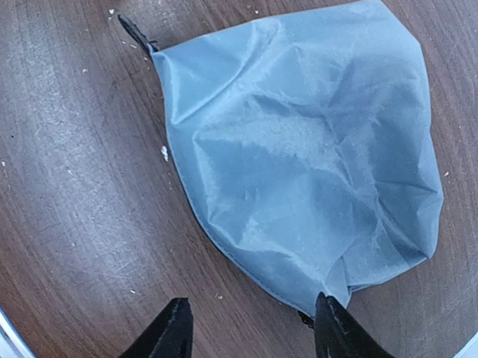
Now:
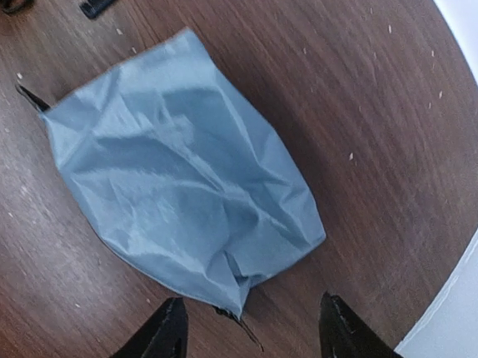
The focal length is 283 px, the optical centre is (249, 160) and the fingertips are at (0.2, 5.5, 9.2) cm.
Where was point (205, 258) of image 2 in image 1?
[327, 264]
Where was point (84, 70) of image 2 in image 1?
[195, 20]
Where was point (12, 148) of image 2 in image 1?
[87, 94]
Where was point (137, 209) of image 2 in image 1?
[263, 193]
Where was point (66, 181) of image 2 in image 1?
[179, 140]
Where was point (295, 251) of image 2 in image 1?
[402, 264]
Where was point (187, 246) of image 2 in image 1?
[313, 248]
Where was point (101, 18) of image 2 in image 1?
out of view
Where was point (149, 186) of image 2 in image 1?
[284, 166]
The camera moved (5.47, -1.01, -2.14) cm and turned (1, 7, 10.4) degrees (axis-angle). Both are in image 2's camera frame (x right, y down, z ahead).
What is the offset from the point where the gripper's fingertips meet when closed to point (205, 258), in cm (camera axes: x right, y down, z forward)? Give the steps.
Match in image 1: (327, 264)
Lens distortion: too large to triangulate
Estimated depth: about 15.1 cm
Right of the camera: about -2.5 cm
Down from the camera: about 5.5 cm
Offset = (right, down, depth) - fingertips = (-2.5, 5.5, 15.1) - (0.2, 5.5, 9.2) = (-2.7, 0.0, 5.9) cm
Would the fingertips close on that exact spot? no
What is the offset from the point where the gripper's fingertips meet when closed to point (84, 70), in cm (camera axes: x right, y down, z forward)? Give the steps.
Match in image 1: (195, 20)
Lens distortion: too large to triangulate
Estimated depth: about 18.4 cm
Right of the camera: about -12.6 cm
Down from the camera: about -6.9 cm
Offset = (right, down, depth) - fingertips = (-12.6, -6.9, 18.4) - (0.2, 5.5, 9.2) = (-12.8, -12.4, 9.2) cm
Would the fingertips close on that exact spot? no
